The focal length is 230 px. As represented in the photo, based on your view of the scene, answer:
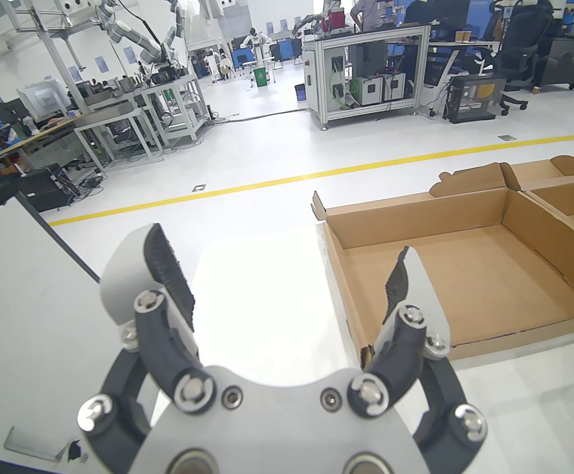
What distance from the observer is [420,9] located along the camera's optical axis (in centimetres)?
249.6

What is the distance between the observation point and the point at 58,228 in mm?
2155

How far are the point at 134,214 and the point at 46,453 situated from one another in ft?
7.15

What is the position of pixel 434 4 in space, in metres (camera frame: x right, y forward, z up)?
(1.627, 2.343, 2.562)

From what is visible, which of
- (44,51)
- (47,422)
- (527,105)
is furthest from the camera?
(44,51)

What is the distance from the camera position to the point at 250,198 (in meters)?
1.96

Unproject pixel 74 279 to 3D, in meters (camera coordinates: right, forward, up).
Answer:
(-0.445, 0.454, -0.090)

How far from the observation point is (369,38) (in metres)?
2.42

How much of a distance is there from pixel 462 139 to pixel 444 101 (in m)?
0.86

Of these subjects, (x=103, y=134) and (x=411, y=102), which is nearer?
(x=411, y=102)

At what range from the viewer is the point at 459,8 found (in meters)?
2.15

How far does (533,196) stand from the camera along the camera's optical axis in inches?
13.56

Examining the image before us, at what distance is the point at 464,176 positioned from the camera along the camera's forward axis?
48.5cm

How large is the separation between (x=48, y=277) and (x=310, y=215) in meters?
1.43

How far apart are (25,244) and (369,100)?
10.871ft

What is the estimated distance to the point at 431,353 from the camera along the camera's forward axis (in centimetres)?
7.8

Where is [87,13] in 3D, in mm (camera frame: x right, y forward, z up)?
(-2575, 2586, 2891)

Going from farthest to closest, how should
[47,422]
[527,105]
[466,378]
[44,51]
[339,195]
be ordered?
[44,51]
[527,105]
[339,195]
[47,422]
[466,378]

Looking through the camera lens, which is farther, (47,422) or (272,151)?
(272,151)

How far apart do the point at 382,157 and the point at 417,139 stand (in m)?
0.53

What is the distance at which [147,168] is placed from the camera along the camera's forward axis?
9.594 ft

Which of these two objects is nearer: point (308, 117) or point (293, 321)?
point (293, 321)

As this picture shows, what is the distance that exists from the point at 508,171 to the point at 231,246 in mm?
518
